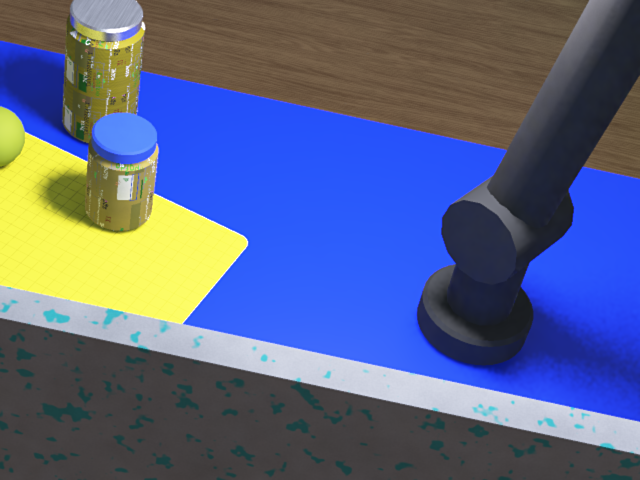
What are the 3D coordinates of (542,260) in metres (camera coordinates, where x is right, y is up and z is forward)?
(0.234, -0.022, 1.430)

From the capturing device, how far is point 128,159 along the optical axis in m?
1.289

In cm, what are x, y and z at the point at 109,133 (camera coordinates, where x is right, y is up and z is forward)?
(-20.1, 10.2, 130.0)

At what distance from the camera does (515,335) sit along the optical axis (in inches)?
51.02

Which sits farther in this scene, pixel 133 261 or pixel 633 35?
pixel 133 261

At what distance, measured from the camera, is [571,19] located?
3.376m

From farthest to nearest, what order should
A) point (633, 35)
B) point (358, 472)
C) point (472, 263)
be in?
point (472, 263)
point (633, 35)
point (358, 472)

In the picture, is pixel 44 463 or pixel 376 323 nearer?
pixel 44 463

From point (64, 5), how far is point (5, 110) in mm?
1764

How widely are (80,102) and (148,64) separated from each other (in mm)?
1590

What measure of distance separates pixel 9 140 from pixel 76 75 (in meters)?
0.095

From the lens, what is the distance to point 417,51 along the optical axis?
124.81 inches

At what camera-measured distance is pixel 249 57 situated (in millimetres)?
3047

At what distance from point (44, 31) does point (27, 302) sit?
2.448m

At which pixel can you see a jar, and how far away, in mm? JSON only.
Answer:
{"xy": [121, 171], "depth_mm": 1295}

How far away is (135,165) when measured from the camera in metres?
1.299

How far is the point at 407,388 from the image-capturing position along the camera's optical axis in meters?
0.641

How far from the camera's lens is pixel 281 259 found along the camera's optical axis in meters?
1.367
